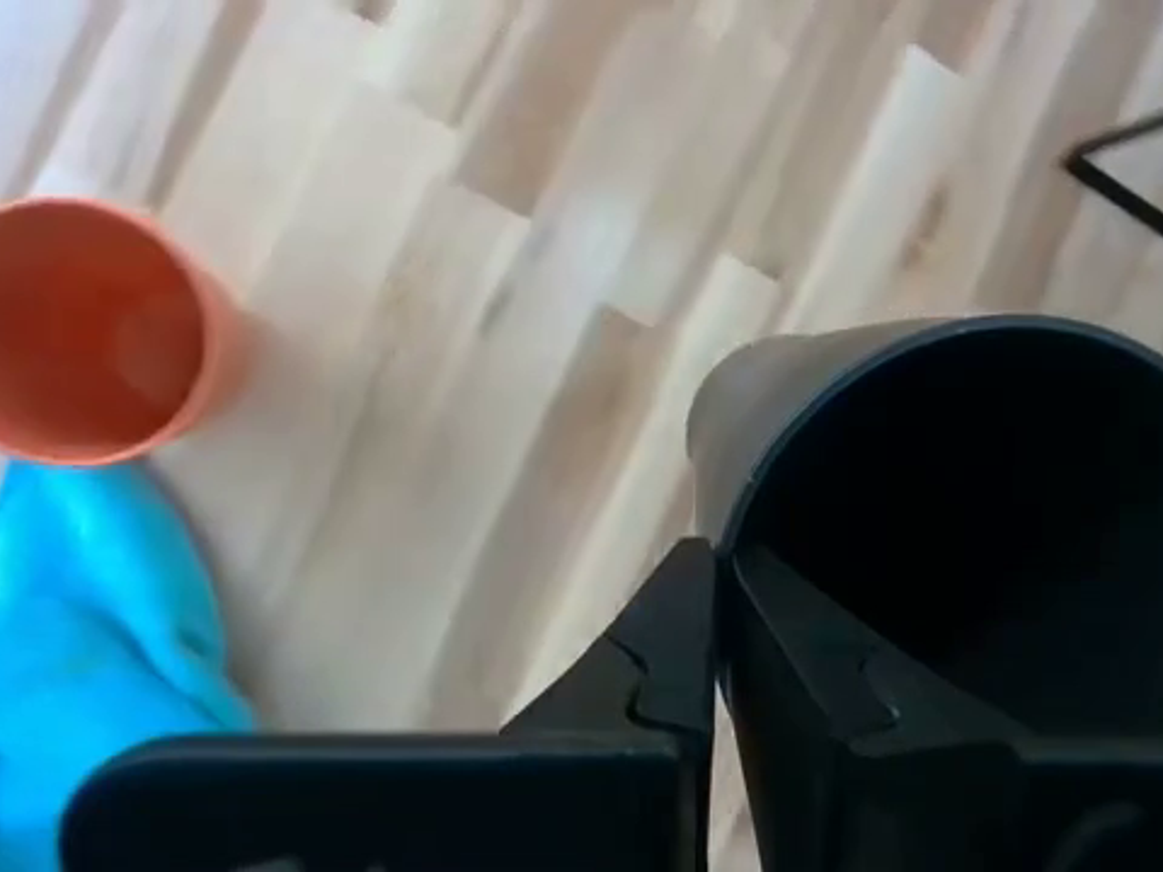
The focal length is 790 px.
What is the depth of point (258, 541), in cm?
33.7
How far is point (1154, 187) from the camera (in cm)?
44.6
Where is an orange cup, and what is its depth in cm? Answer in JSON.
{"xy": [59, 328], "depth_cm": 27.5}
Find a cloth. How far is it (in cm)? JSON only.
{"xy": [59, 643], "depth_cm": 28.2}
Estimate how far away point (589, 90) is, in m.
0.362
